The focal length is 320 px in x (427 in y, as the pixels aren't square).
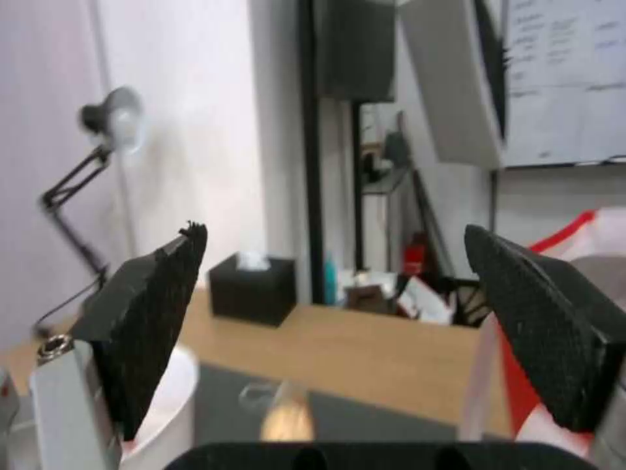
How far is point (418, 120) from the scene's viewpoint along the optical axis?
2.658 meters

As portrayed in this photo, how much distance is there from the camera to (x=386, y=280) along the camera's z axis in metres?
1.300

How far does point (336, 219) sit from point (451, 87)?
756mm

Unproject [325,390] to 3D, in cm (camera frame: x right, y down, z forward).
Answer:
(2.2, 21.0, 57.7)

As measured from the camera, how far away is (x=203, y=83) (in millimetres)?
830

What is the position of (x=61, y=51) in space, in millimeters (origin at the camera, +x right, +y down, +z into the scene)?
(-773, -425, 965)

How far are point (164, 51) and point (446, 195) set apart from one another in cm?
240.6

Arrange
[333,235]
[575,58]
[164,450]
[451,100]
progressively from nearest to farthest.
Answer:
[164,450], [333,235], [451,100], [575,58]

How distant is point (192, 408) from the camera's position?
1.426 ft

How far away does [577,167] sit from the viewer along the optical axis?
2.149 m

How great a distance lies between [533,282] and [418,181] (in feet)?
8.877

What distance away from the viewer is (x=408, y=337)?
0.693 metres

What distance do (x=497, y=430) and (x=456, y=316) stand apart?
1.825 m

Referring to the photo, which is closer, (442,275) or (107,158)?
(107,158)

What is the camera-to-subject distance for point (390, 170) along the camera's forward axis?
88.49 inches

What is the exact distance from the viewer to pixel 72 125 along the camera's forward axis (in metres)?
0.997

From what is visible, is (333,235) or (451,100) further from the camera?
(451,100)

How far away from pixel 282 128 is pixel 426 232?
2087 mm

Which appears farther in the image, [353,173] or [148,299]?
[353,173]

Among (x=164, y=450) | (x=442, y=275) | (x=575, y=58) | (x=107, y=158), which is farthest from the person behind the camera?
(x=442, y=275)

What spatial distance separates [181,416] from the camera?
16.13 inches

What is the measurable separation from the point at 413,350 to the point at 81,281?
1.079 m

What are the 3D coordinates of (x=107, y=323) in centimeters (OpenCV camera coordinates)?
(-4.8, 1.5, 7.4)
